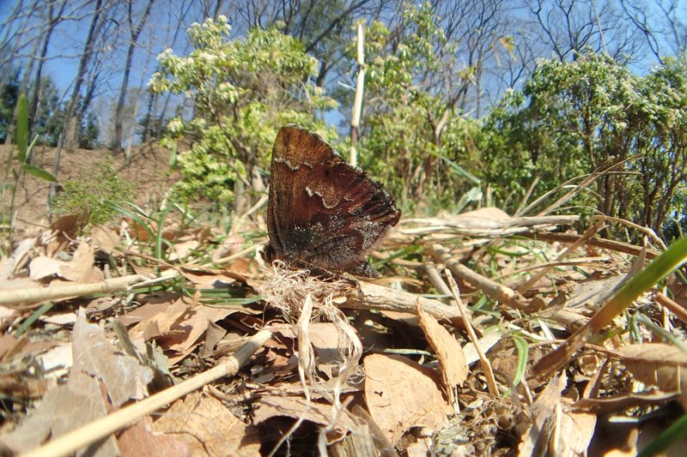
Please work out how wide the dry plant stem at (483,224) is. Use a full sentence. The true width of the dry plant stem at (483,224) is 0.3 centimetres.
Next: the brown dry leaf at (623,402) or the dry plant stem at (483,224), which is closer to the camera? Use a full sentence. Between the dry plant stem at (483,224) and the brown dry leaf at (623,402), the nearer to the camera turns out to be the brown dry leaf.
Which lies at a shorter distance from the camera: the fallen leaf at (208,428) or the wood fragment at (481,280)? Use a full sentence. Comparing the fallen leaf at (208,428) and the wood fragment at (481,280), the smaller distance from the camera belongs to the fallen leaf.
